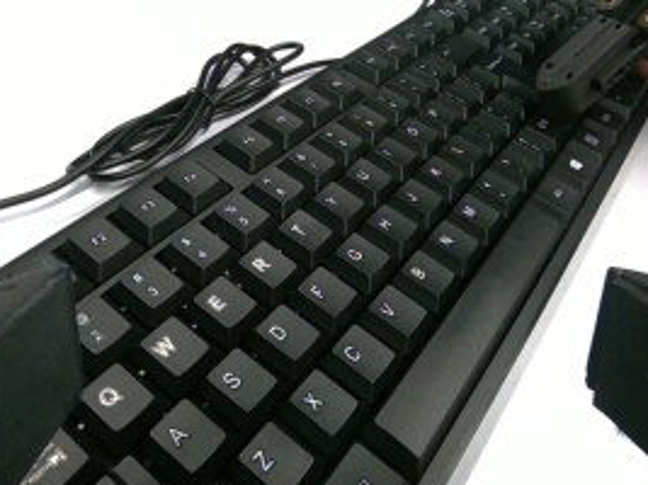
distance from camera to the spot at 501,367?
around 159 millimeters
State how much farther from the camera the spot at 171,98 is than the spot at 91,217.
around 79 millimeters
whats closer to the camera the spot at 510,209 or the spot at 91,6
the spot at 510,209
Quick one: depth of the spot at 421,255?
around 174 millimeters
